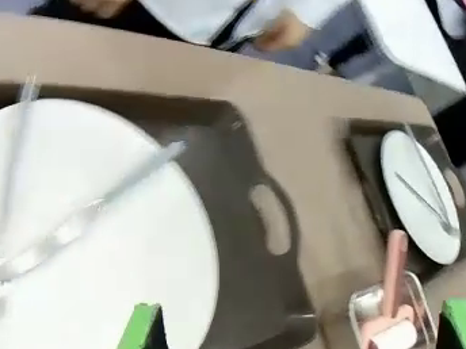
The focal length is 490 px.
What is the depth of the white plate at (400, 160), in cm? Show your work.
Real size: about 27.2 cm
Opposite edges: (392, 132), (450, 263)
Size in the image = sqrt((450 - 392)^2 + (263 - 132)^2) = 143 px
Depth = focal length * real size / size in the image = 490 * 27.2 / 143 = 93.2 cm
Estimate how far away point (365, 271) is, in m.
0.684
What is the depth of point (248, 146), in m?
0.569
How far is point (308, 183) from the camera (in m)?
0.666
